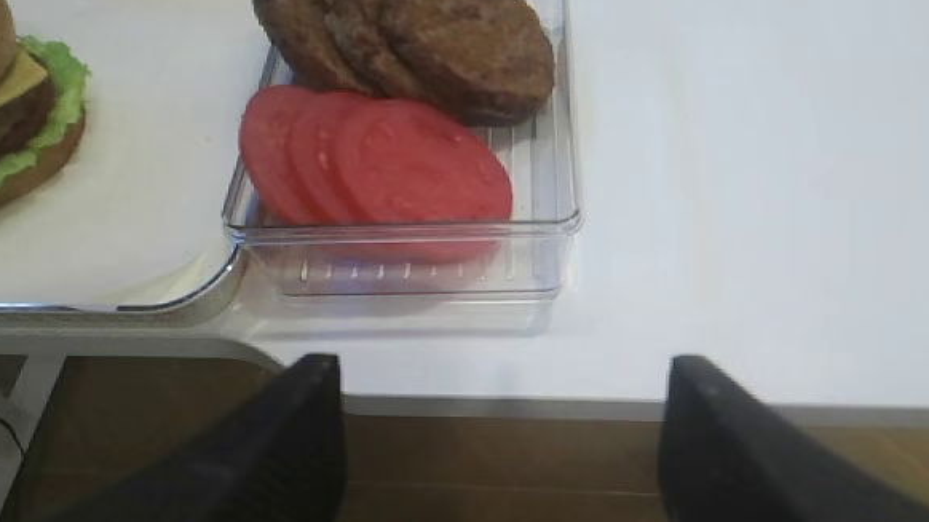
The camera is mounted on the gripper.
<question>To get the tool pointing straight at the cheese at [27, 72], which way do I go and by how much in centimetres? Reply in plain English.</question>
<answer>Adjust 21.0 centimeters to the left and 1.4 centimeters up.</answer>
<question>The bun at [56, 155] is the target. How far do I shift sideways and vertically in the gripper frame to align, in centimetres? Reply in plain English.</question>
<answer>The sideways and vertical offset from the gripper's axis to the bun at [56, 155] is 20.3 centimeters to the left and 2.3 centimeters down.</answer>
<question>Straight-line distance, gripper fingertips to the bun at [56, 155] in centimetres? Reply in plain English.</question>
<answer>About 32.0 centimeters straight-line.</answer>
